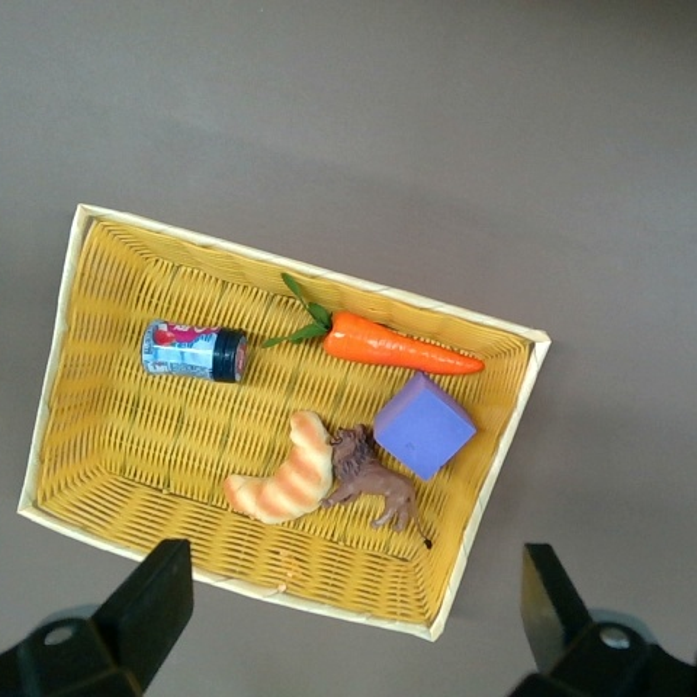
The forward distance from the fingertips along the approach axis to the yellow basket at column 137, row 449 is 14.2 in.
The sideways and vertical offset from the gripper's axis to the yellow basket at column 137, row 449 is 9.2 in to the left and 3.0 in down.
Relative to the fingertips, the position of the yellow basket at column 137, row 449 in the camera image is higher.
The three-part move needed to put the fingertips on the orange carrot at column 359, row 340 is 0.8 in to the left, 1.2 in up and 12.7 in forward.
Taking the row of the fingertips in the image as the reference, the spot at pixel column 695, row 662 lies below it.
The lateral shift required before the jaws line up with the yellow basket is 9.2 in to the left.
